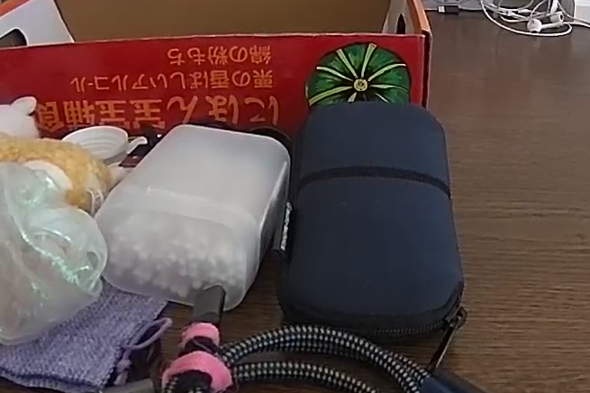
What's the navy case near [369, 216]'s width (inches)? It's about 2.6 in across.
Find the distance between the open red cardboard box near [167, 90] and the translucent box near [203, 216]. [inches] Roughly 6.0 in.
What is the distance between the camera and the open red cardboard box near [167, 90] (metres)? 0.386 m.
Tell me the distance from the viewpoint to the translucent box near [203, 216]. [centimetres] I'd say 25.5 cm.
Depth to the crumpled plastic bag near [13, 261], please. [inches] The depth is 8.8 in.
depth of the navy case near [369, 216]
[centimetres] About 25.8 cm from the camera.
